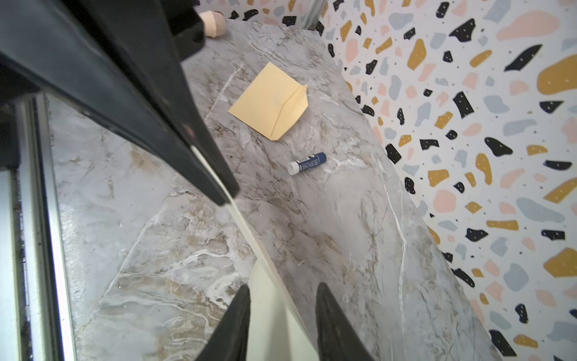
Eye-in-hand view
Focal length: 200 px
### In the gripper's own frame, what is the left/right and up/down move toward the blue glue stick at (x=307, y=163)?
Right by 5.5 centimeters, down by 8.3 centimeters

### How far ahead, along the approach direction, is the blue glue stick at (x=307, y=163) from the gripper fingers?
34.5 centimeters

